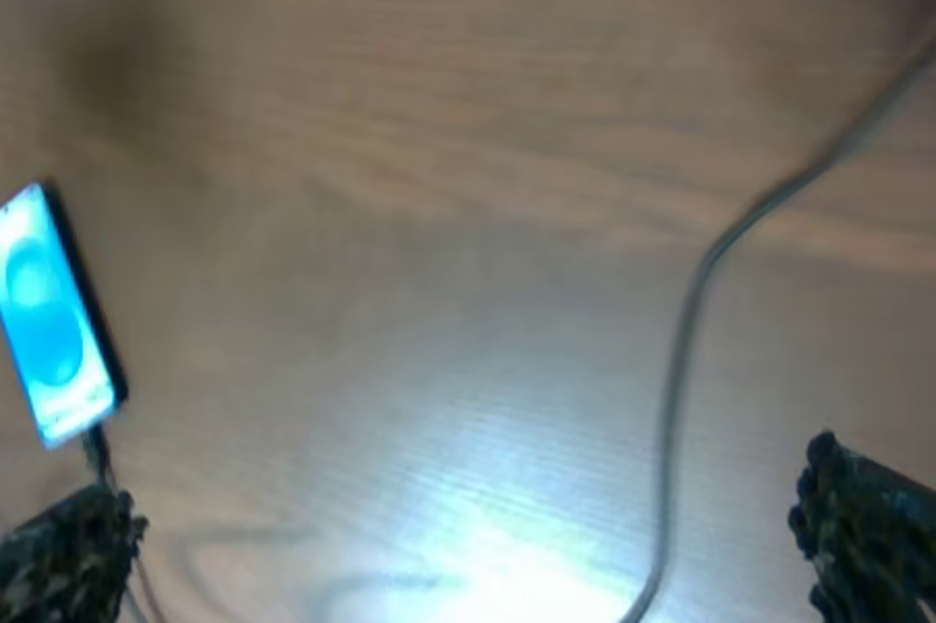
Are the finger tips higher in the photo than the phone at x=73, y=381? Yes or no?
no
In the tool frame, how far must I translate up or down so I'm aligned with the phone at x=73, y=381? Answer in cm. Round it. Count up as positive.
-17
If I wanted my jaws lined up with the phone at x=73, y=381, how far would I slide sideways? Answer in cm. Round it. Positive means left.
23
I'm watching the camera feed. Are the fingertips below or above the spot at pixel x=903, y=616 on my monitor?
above
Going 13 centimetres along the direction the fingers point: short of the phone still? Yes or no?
yes
